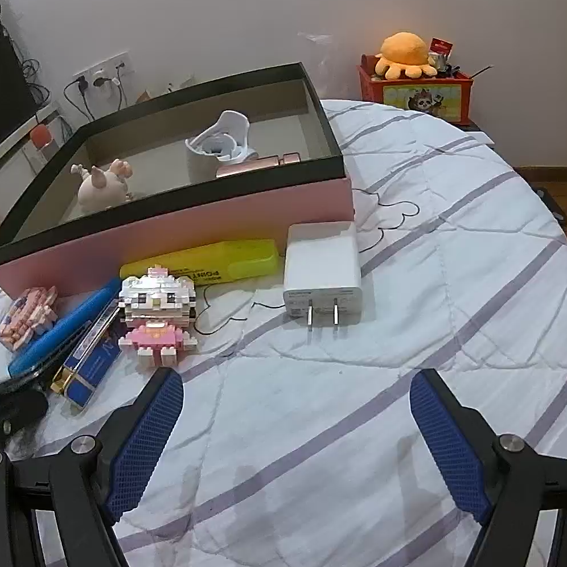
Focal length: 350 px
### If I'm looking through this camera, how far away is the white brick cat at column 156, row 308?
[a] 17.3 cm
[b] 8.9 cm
a

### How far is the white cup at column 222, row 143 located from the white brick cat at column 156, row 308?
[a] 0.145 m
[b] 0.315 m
a

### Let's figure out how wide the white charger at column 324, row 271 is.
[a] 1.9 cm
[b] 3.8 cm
b

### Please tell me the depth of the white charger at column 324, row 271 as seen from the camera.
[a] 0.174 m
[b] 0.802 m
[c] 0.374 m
a

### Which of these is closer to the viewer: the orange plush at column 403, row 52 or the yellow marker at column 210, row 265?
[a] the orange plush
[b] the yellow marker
b

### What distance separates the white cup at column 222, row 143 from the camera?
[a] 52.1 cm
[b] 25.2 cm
b

